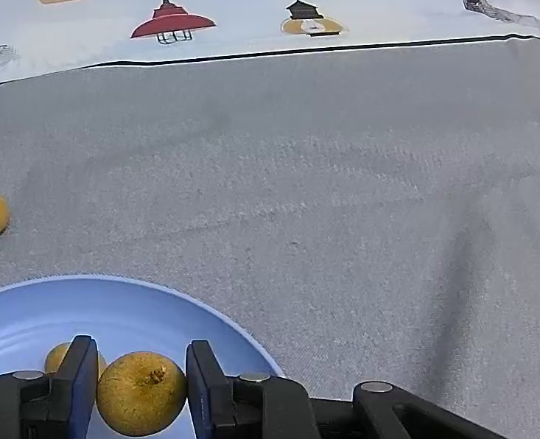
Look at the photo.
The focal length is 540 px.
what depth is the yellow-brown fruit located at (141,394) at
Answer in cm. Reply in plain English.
That's 12.6 cm.

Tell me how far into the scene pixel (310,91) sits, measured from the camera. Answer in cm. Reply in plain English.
I'd estimate 44.3 cm.

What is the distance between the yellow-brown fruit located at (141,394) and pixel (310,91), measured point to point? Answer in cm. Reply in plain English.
Around 35.4 cm.

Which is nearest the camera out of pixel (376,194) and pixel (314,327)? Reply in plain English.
That's pixel (314,327).

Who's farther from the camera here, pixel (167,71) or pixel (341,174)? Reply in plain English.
Pixel (167,71), it's more distant.

